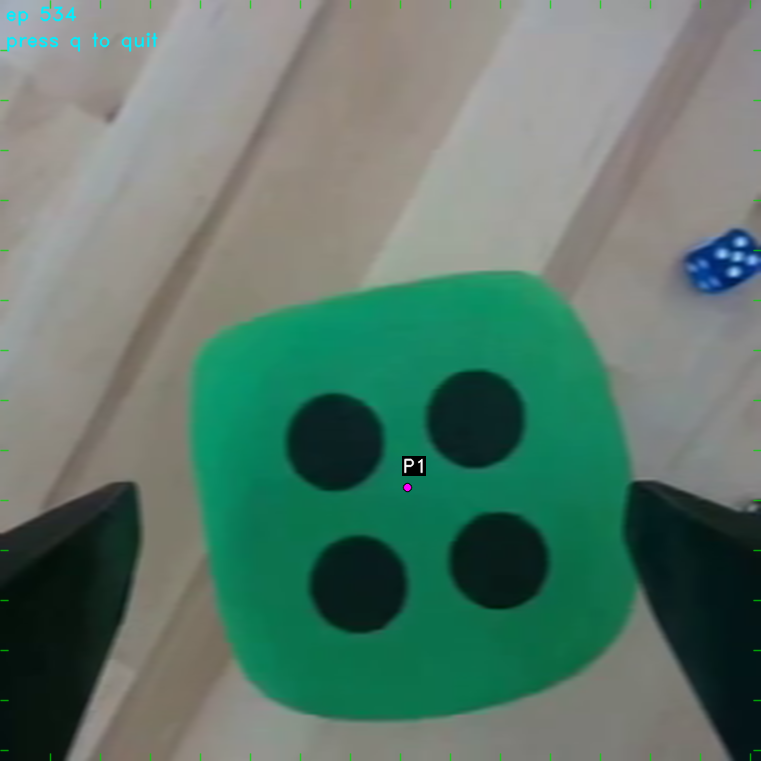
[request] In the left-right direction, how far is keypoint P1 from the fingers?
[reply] It's 0.4 cm right.
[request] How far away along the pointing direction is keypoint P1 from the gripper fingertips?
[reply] Around 1.0 cm forward.
